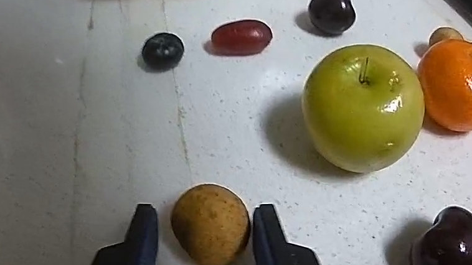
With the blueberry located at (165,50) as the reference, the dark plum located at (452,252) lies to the right in the picture.
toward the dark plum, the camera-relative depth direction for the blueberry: closer
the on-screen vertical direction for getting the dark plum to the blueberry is up
